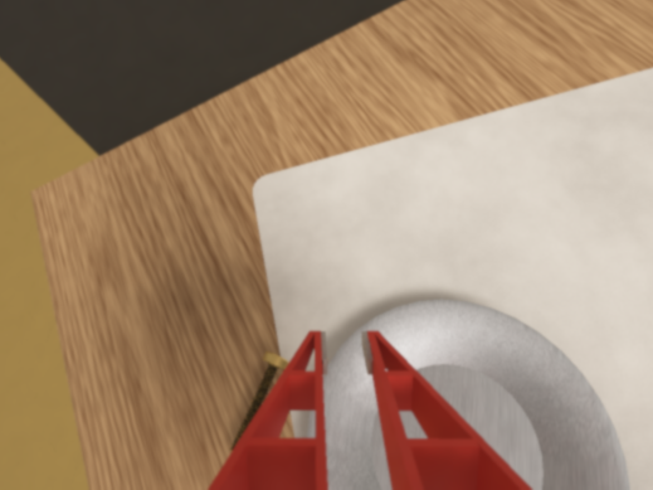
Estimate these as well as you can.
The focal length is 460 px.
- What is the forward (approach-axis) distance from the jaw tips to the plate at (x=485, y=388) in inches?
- Roughly 3.3 inches.
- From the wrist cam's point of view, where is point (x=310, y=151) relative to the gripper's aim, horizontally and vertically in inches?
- Shift 0.4 inches to the left and 1.1 inches up.
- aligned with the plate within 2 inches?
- No.
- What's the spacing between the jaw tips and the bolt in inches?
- Something like 5.4 inches.
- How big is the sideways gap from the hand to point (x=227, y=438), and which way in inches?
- I'd say 2.3 inches to the left.
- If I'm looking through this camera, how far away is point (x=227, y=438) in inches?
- Depth: 10.3 inches.
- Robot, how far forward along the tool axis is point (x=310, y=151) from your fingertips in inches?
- Approximately 8.3 inches.
